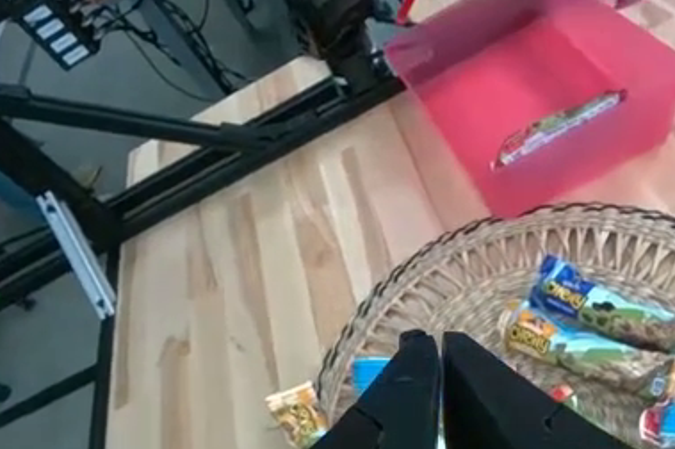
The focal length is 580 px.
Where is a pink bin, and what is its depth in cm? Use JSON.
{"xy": [533, 54], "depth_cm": 61.2}
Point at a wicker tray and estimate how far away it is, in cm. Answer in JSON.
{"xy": [665, 261], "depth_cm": 42.2}
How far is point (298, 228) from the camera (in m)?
0.606
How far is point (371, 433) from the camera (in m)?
0.067
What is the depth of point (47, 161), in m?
0.624
